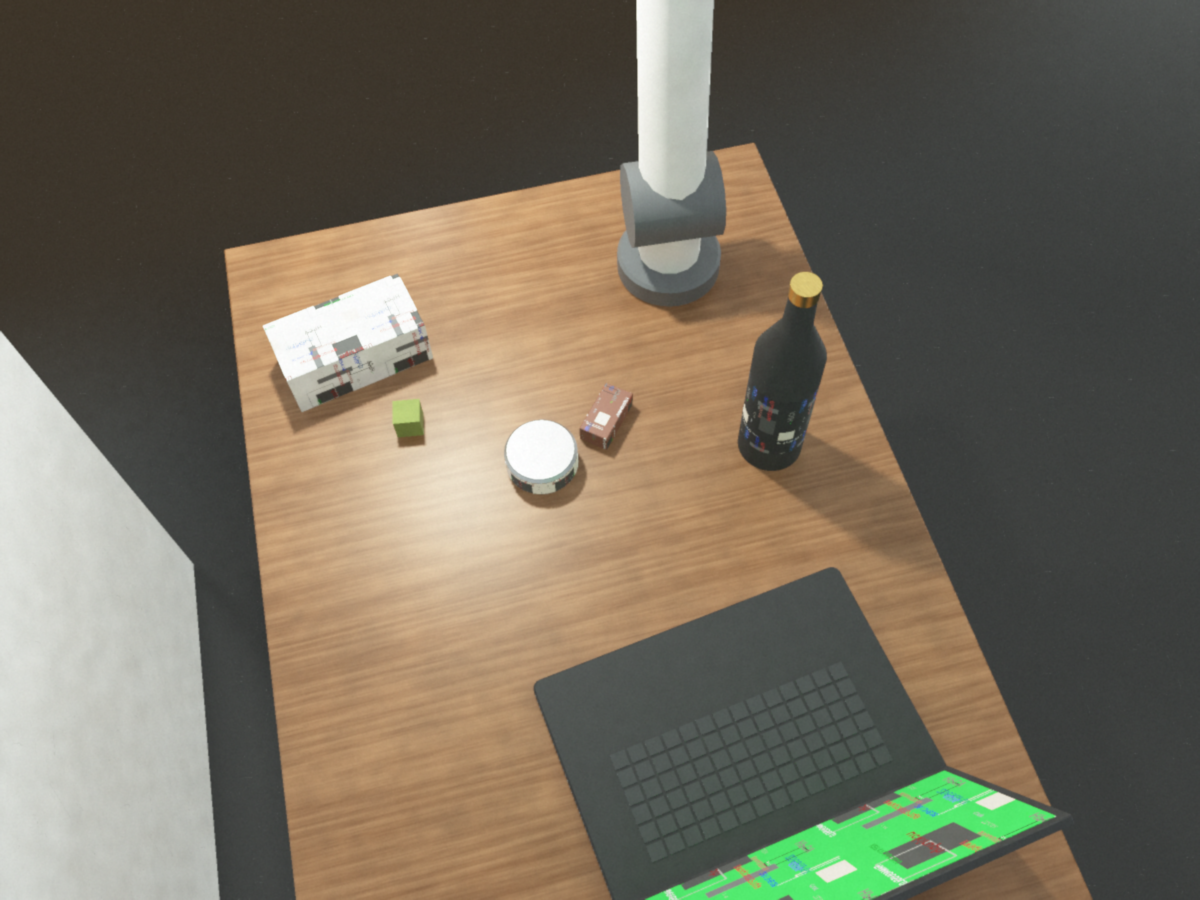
Looking through the camera, the block near column 408, row 418 is about 1.30 m away.
Looking through the camera, the box near column 606, row 416 is about 1.31 m away.
Looking through the camera, the bottle near column 784, row 381 is about 1.13 m away.
Looking through the camera, the surface at column 947, row 796 is about 1.03 m away.
